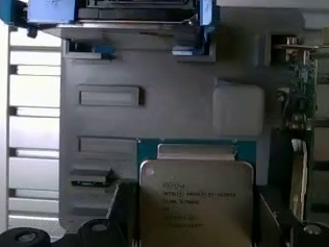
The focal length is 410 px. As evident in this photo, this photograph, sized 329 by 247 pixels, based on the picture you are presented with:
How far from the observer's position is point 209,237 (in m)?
0.141

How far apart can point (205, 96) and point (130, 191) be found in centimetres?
23.2

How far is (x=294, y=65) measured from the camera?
309 millimetres

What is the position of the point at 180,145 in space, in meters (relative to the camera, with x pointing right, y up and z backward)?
(0.006, -0.008, -0.147)

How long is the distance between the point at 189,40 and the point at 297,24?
4.85 inches

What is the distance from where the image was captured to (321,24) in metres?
0.354

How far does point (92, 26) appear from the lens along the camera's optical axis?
220mm

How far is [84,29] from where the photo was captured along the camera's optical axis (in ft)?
0.752

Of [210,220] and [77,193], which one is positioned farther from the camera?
[77,193]

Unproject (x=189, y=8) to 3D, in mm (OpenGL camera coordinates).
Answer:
(13, 60, -210)

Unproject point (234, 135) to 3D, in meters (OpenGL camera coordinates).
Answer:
(0.039, -0.006, -0.229)

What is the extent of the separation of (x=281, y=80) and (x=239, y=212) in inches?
8.94

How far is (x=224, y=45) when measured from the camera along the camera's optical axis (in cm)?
35.5

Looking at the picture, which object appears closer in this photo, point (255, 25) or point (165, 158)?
point (165, 158)

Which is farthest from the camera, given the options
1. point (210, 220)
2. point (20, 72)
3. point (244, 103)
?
point (20, 72)

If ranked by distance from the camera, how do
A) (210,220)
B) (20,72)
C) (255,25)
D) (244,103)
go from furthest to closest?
(20,72) → (255,25) → (244,103) → (210,220)

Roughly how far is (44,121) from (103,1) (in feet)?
0.642

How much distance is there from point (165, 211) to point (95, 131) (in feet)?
0.777

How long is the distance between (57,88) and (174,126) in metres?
0.113

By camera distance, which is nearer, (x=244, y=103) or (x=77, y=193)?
(x=244, y=103)

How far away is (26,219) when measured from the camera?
0.396m

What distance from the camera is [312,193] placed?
0.371m

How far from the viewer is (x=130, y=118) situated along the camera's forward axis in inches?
14.44
